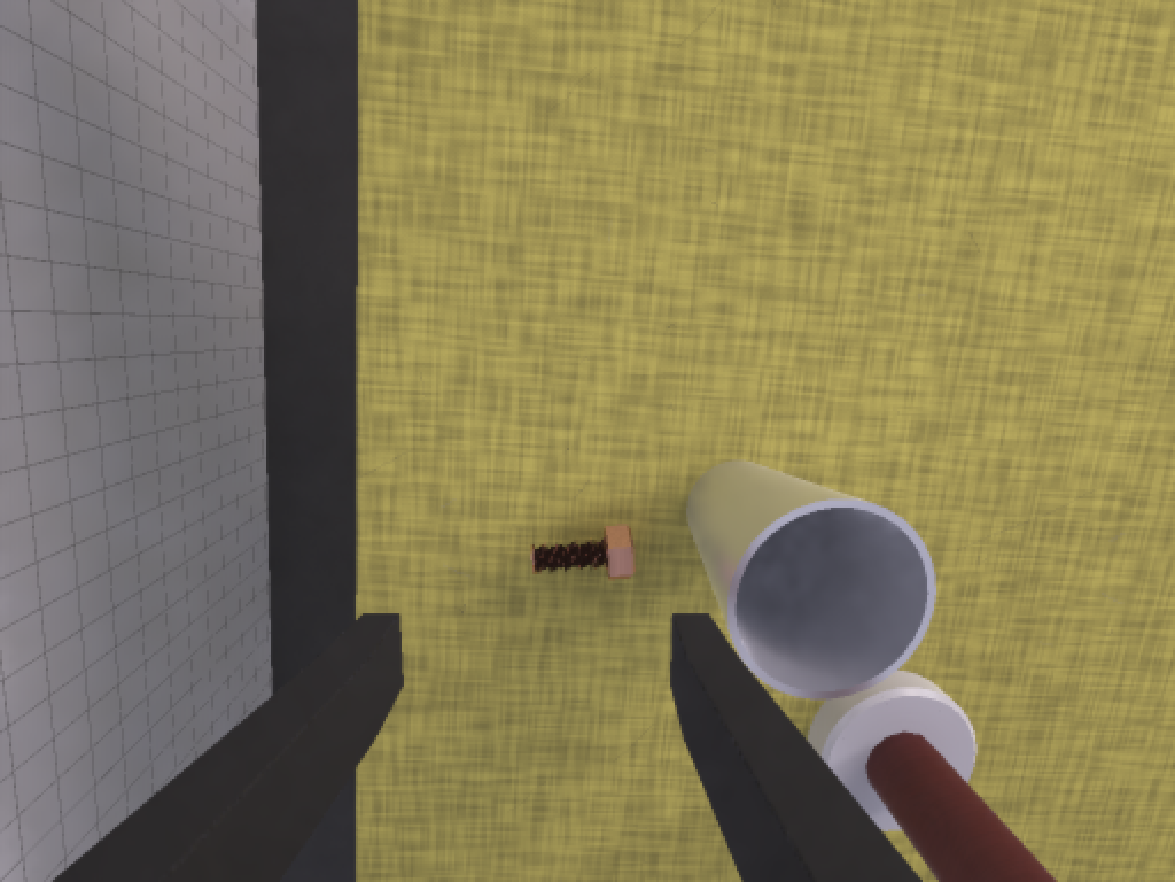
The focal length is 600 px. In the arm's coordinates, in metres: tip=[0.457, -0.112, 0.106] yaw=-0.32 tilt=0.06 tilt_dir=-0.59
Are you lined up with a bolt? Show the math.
Bolt: at (600, 550)
Where the gripper would land: (542, 460)
Gap right in the picture ≈ 0.028 m
Gap up in the picture ≈ -0.042 m
Picture right, in the arm's axes = (cos(yaw), sin(yaw)) = (cos(-0.32), sin(-0.32)) = (0.949, -0.315)
Picture up, in the arm's axes = (-sin(yaw), cos(yaw)) = (0.315, 0.949)
Move = gap right * picture right + gap up * picture up = 0.028 * (0.949, -0.315) + (-0.042) * (0.315, 0.949) = (0.013, -0.049) m
New position = tip + move = (0.457, -0.112) + (0.013, -0.049) = (0.470, -0.161) m
Length of the move = sqrt(0.013^2 + (-0.049)^2) = 0.051 m
Lined up (within 0.02 m)? 0.051 >= 0.02, so no
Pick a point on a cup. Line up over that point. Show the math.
Cup: at (811, 579)
Where the gripper would land: (542, 460)
Gap right in the picture ≈ 0.122 m
Gap up in the picture ≈ -0.047 m
Picture right, in the arm's axes = (cos(yaw), sin(yaw)) = (cos(-0.32), sin(-0.32)) = (0.949, -0.315)
Picture up, in the arm's axes = (-sin(yaw), cos(yaw)) = (0.315, 0.949)
Move = gap right * picture right + gap up * picture up = 0.122 * (0.949, -0.315) + (-0.047) * (0.315, 0.949) = (0.101, -0.083) m
New position = tip + move = (0.457, -0.112) + (0.101, -0.083) = (0.558, -0.195) m
Length of the move = sqrt(0.101^2 + (-0.083)^2) = 0.131 m
Lined up already (within 0.02 m)? 0.131 >= 0.02, so no
